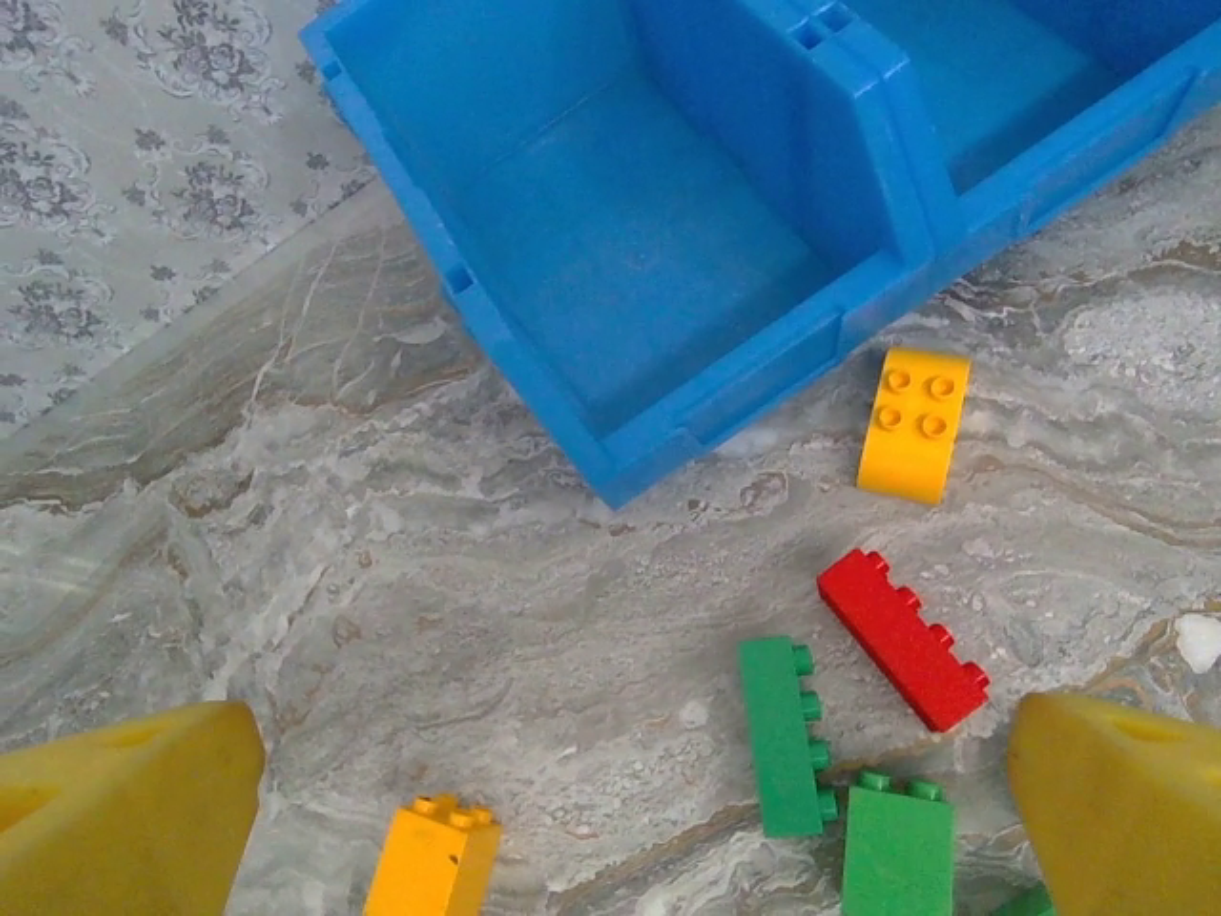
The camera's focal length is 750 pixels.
How wide does the hand have to open to take the yellow brick seen at column 922, row 390, in centimetres?
=> Approximately 3.1 centimetres.
Say which is nearer to the lens: the yellow brick seen at column 922, row 390 or the blue bin seen at column 672, row 201.
=> The yellow brick.
Determine the physical width of the red lego seen at column 880, row 611. I need it in centimetres.
=> Approximately 2.1 centimetres.
In this picture, how far from the camera is the green lego seen at column 794, row 810, in centimetres?
=> Approximately 24.4 centimetres.
